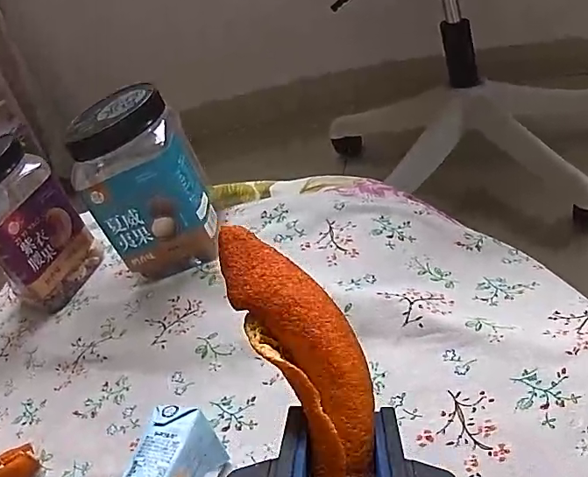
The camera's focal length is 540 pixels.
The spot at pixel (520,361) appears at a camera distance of 30.6 centimetres.
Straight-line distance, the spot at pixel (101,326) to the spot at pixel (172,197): 13.6 centimetres.
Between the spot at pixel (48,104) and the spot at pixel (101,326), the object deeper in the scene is the spot at pixel (48,104).
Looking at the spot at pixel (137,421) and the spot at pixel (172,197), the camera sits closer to the spot at pixel (137,421).
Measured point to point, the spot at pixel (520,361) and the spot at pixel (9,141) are 48.1 centimetres apart.
